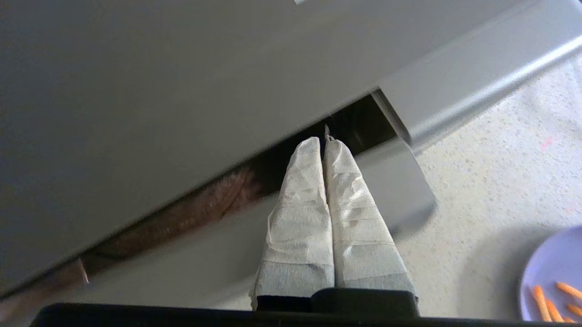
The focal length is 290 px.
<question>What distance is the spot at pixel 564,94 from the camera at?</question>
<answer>38.4 cm.</answer>
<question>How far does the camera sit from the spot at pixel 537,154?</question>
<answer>38.1 cm.</answer>
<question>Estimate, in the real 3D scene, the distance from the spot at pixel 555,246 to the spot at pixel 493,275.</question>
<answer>8.0 cm.</answer>
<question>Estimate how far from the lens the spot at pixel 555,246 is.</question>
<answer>35.9 cm.</answer>
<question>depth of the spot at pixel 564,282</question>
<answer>35.7 cm.</answer>
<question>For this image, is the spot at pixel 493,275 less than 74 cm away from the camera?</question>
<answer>Yes.</answer>
